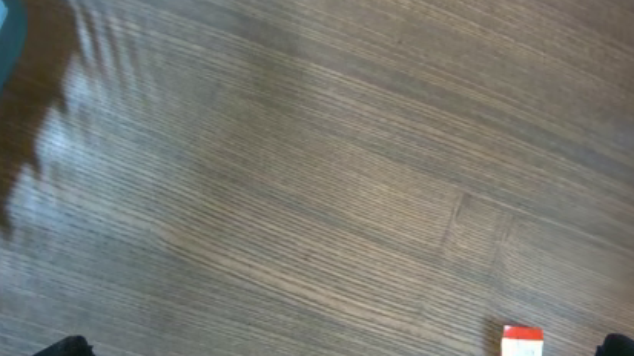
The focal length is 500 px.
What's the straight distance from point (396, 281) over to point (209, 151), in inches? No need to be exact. 5
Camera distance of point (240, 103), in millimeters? 305
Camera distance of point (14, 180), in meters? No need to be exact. 0.28
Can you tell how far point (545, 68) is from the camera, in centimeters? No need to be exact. 33
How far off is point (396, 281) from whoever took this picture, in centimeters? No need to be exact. 30
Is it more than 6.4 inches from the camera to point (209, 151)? Yes.
